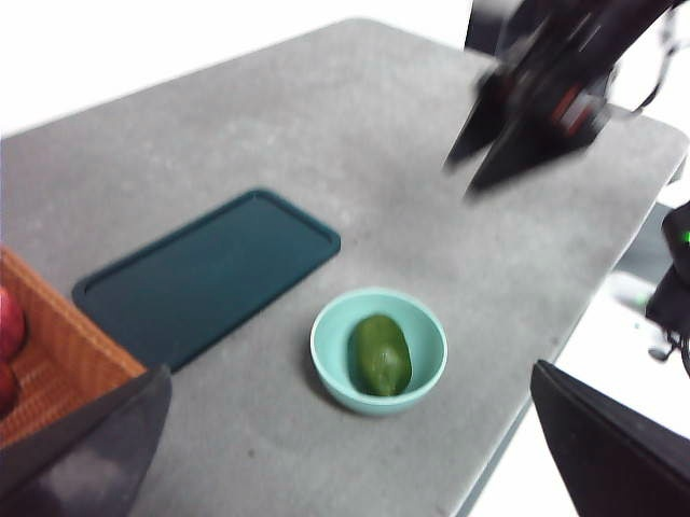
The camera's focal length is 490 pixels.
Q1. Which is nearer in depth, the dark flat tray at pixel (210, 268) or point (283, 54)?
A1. The dark flat tray at pixel (210, 268).

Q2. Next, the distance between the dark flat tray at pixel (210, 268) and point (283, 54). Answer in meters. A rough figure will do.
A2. It comes to 0.63 meters.

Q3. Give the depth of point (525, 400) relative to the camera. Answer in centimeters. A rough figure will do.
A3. Its depth is about 46 centimeters.

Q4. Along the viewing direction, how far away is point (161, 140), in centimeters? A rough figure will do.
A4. About 76 centimeters from the camera.

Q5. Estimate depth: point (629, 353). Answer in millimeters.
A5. I'd say 505 millimeters.

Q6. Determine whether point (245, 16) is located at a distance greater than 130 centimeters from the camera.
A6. no

